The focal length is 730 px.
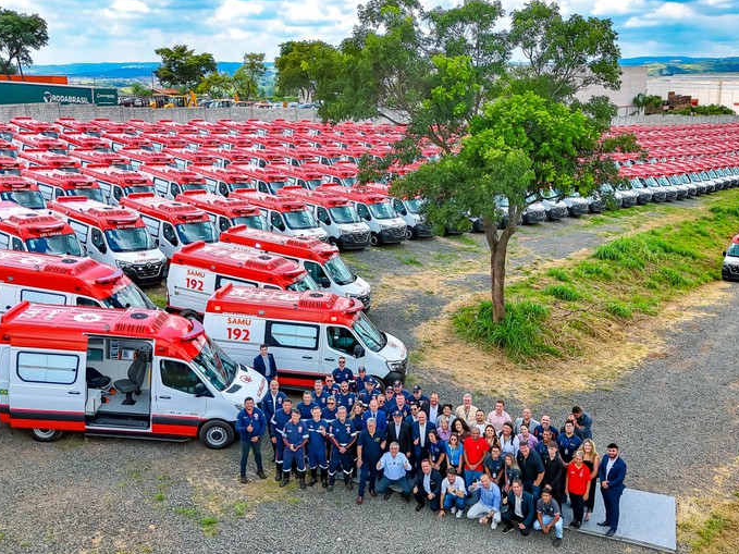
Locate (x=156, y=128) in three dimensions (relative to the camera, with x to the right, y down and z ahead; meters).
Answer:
(-14.75, -10.24, 50.67)

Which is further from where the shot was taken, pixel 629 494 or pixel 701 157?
pixel 701 157

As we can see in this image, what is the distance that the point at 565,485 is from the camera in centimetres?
1142

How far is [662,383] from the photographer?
18.4 meters

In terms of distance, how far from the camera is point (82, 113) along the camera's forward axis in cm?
6096

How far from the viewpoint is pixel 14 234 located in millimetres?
19949

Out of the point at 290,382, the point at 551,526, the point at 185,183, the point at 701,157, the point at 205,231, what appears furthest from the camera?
the point at 701,157

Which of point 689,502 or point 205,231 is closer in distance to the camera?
point 689,502

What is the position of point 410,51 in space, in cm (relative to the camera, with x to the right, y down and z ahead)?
(117, -635, 2047)

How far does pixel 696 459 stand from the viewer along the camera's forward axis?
1419 cm

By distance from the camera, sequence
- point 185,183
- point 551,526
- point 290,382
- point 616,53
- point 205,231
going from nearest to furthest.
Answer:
point 551,526 → point 290,382 → point 616,53 → point 205,231 → point 185,183

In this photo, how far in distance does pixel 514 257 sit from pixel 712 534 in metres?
19.0

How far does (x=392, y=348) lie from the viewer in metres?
16.3

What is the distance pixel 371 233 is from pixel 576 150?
12.2m

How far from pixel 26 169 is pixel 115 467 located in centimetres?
2158

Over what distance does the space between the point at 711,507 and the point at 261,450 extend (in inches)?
316

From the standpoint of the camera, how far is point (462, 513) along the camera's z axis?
38.3ft

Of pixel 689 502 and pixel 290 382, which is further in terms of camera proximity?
pixel 290 382

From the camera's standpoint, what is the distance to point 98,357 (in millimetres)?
14606

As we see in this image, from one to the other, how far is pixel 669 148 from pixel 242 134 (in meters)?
36.5

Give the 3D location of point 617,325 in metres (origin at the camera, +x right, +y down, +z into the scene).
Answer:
(7.89, 1.56, 22.90)

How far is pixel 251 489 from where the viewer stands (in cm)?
1214

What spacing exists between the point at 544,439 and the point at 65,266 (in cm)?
1079
